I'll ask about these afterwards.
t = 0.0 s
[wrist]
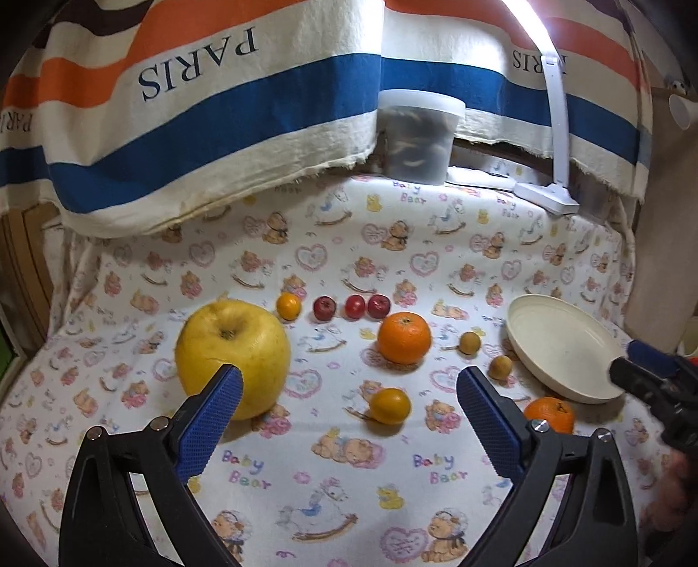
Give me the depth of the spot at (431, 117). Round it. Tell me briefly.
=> Maybe 23 cm.
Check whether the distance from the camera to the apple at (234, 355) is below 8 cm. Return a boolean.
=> false
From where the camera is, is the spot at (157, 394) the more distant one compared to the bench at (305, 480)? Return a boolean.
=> true
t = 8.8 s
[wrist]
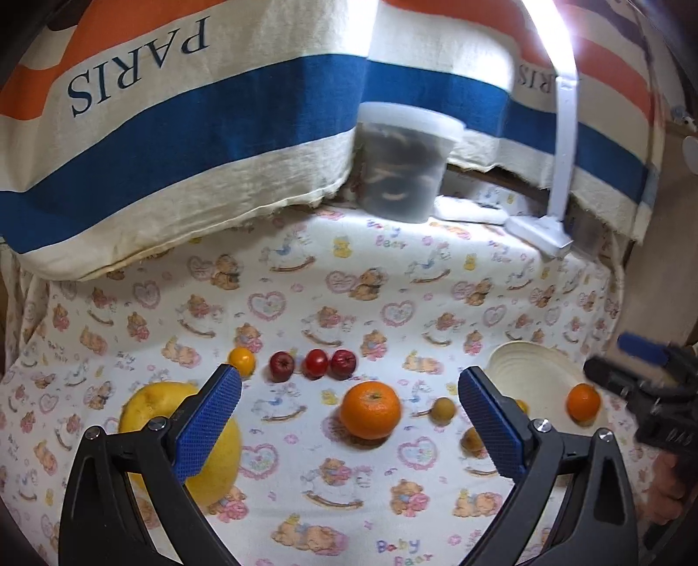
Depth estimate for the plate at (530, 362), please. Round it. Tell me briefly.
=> 29 cm or so.
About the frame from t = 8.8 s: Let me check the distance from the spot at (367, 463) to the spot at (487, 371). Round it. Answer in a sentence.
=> I'd say 16 cm.
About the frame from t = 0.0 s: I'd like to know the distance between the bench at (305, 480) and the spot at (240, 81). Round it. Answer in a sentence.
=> That's roughly 32 cm.
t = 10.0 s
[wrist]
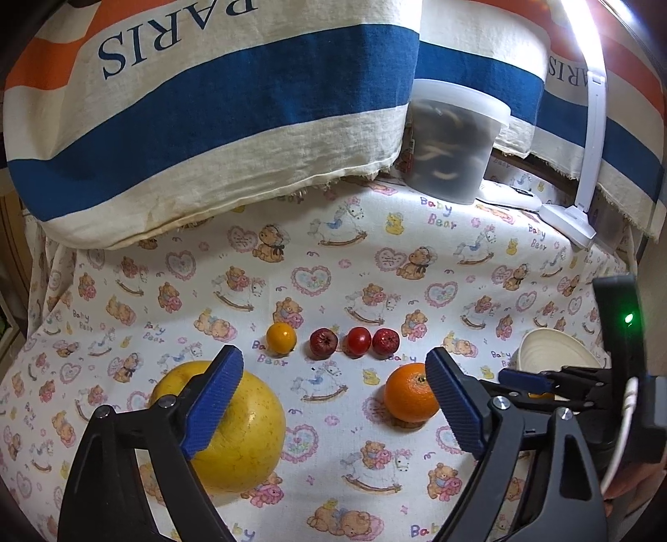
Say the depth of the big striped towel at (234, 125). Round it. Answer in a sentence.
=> It's about 13 cm away.
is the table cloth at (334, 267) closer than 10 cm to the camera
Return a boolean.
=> false
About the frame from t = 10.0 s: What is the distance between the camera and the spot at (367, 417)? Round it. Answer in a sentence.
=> The depth is 19 cm.
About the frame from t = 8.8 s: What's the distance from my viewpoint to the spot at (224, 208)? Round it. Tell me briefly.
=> Approximately 16 cm.
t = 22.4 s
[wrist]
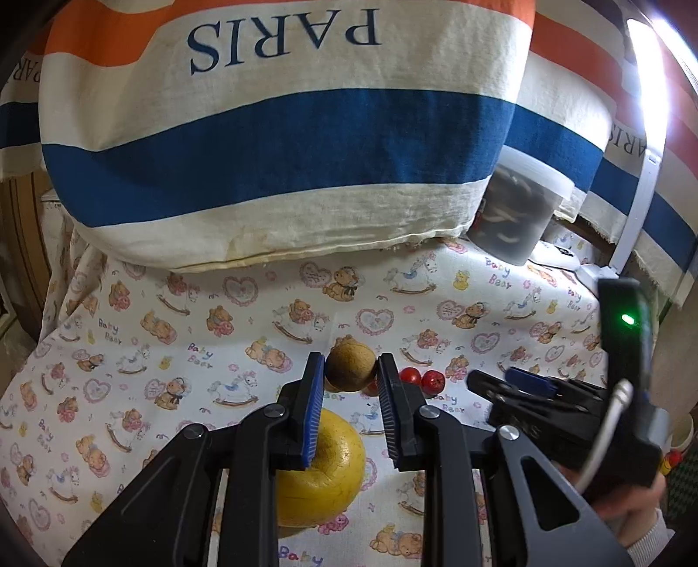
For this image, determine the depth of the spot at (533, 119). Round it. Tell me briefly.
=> Close to 21 cm.
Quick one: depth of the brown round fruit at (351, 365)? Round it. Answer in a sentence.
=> Its depth is about 11 cm.
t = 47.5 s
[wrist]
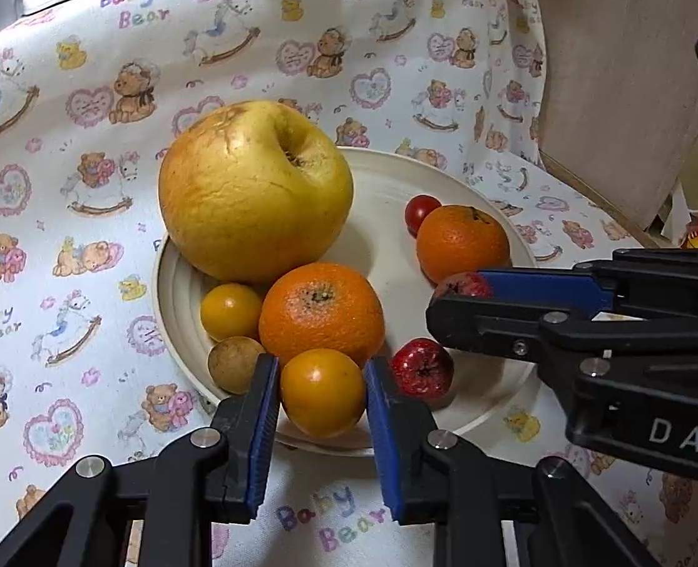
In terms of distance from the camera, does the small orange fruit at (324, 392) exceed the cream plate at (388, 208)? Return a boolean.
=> false
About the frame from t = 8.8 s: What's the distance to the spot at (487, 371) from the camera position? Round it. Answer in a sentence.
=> Its depth is about 25 cm.
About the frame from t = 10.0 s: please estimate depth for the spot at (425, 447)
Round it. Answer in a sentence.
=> I'd say 16 cm.
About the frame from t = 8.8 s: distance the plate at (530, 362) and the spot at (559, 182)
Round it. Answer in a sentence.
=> I get 25 cm.
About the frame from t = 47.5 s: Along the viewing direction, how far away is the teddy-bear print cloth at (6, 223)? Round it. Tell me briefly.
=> About 16 cm.
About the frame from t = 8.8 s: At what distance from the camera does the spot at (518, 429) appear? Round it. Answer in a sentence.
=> The spot at (518, 429) sits about 6 cm away.
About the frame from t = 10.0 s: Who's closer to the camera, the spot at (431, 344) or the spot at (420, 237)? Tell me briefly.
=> The spot at (420, 237), I think.
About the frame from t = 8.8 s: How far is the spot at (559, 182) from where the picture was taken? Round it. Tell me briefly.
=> About 26 cm from the camera.
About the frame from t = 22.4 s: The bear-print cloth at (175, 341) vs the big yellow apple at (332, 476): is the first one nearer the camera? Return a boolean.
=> false
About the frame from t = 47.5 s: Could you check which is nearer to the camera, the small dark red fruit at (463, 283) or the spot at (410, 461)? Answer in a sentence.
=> The spot at (410, 461) is nearer.
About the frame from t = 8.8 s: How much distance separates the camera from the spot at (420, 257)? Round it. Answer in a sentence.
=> I'd estimate 24 cm.
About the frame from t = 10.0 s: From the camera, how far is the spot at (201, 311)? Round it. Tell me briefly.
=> Looks like 24 cm.
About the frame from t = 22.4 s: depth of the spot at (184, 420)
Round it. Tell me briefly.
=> 18 cm.
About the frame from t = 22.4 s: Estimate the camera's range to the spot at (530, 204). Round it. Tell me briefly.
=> 20 cm, roughly.
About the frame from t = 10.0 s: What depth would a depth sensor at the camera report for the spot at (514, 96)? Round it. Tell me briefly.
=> About 17 cm from the camera.
